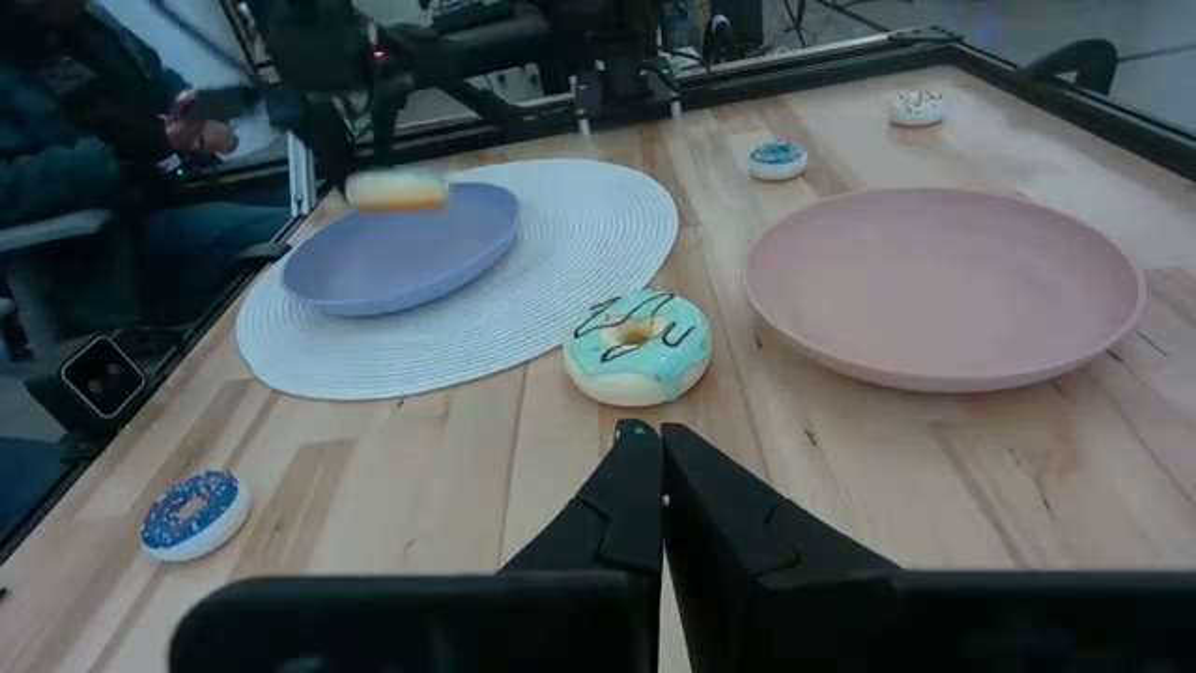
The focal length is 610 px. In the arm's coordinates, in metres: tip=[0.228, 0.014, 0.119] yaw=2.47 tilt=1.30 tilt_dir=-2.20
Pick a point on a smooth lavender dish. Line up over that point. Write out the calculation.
Smooth lavender dish: at (404, 253)
Where the gripper would land: below the picture
Error right in the picture ≈ -0.197 m
Error up in the picture ≈ 0.375 m
Picture right, in the arm's axes = (cos(yaw), sin(yaw)) = (cos(2.47), sin(2.47)) = (-0.783, 0.622)
Picture up, in the arm's axes = (-sin(yaw), cos(yaw)) = (-0.622, -0.783)
Move = error right * picture right + error up * picture up = -0.197 * (-0.783, 0.622) + 0.375 * (-0.622, -0.783) = (-0.079, -0.416) m
New position = tip + move = (0.228, 0.014) + (-0.079, -0.416) = (0.149, -0.402) m
Length of the move = sqrt((-0.079)^2 + (-0.416)^2) = 0.423 m
Lined up before the move (within 0.02 m)? 0.423 >= 0.02, so no
